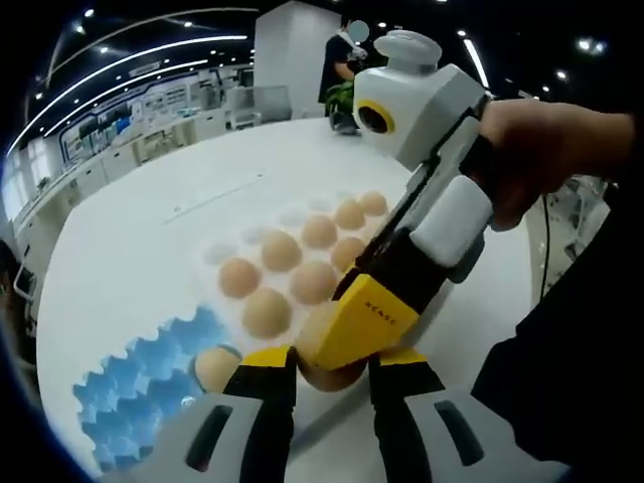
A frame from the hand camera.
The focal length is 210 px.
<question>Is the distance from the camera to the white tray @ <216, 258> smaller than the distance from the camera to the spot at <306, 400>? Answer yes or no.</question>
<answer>no</answer>
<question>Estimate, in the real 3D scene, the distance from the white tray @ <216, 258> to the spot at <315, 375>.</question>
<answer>18.1 centimetres</answer>
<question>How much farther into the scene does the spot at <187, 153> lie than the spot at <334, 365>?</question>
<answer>54.9 centimetres</answer>
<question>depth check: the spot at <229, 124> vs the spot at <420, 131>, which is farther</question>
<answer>the spot at <229, 124></answer>
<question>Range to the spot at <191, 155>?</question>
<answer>60.7 centimetres</answer>
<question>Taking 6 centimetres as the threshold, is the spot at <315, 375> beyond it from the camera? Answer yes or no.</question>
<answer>yes</answer>
